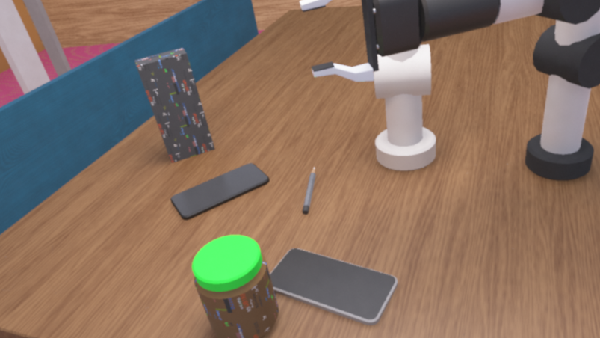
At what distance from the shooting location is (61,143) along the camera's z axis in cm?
104.4

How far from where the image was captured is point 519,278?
0.524 meters

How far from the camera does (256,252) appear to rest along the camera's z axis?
1.598 feet

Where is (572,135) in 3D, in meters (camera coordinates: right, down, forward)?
(0.368, -0.045, 0.632)

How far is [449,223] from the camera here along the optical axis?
61.9cm

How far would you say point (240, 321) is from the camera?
1.594ft

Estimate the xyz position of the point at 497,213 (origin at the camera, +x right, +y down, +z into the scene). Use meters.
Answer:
(0.261, 0.059, 0.620)

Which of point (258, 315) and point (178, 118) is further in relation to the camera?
point (178, 118)

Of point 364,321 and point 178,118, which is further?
point 178,118

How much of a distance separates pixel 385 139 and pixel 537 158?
8.80 inches

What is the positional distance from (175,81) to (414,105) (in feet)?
1.318

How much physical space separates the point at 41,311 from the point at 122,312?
113 millimetres

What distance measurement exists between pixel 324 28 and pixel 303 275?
104.1cm

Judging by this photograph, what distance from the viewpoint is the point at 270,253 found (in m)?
0.626

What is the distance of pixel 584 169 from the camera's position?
25.35 inches

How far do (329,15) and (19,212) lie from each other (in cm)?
106.7

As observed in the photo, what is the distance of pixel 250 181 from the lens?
768 mm

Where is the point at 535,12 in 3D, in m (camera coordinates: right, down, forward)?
(0.227, -0.151, 0.453)

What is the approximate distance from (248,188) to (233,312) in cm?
29.7

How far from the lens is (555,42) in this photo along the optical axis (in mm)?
588
